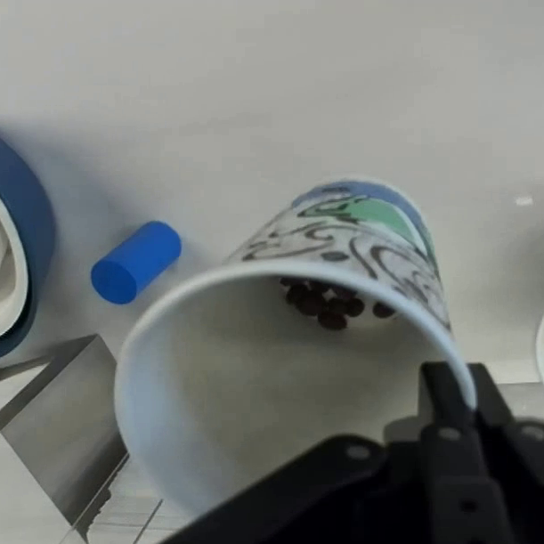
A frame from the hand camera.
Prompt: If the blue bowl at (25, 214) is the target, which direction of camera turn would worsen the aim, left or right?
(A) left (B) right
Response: B

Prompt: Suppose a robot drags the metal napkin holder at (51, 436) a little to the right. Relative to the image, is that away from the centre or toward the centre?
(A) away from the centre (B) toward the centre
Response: B

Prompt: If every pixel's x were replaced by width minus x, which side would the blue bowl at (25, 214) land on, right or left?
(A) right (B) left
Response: A

